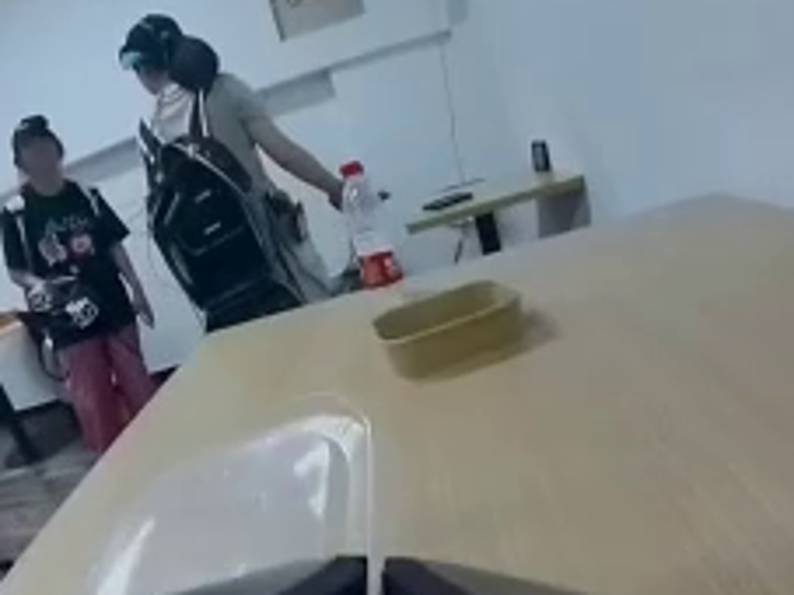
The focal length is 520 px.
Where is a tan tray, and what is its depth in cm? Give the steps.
Pixel: (459, 323)
Endpoints: (383, 347), (517, 308)
Span in the image = √((517 - 383)² + (347 - 308)²) = 140 px
Actual span ≈ 15.2 cm
Distance = focal length · actual span / span in the image = 520 · 15.2 / 140 = 56.5 cm
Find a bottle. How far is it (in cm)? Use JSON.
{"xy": [358, 204], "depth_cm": 78.1}
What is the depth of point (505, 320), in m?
0.56
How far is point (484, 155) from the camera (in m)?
2.71
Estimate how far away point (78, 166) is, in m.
2.94
